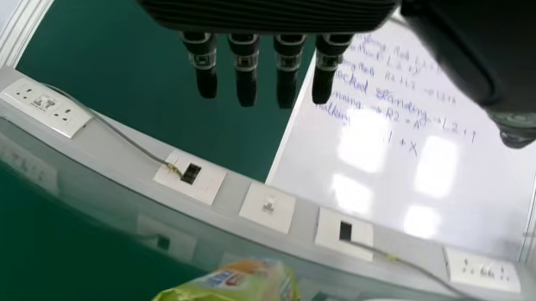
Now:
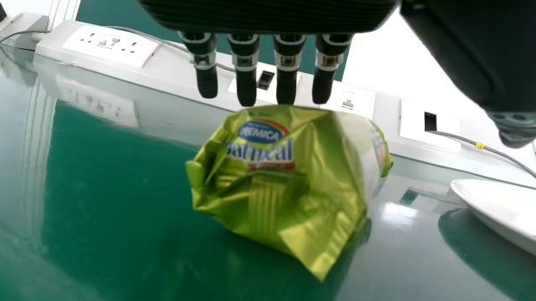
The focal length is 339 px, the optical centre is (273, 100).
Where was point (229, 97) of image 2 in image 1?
[152, 186]
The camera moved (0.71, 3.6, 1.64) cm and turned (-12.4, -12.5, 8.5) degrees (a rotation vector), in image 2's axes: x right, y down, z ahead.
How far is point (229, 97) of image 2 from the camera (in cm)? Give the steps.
Match in image 1: (152, 186)
Lens distortion: too large to triangulate
Estimated depth ≈ 43.5 cm
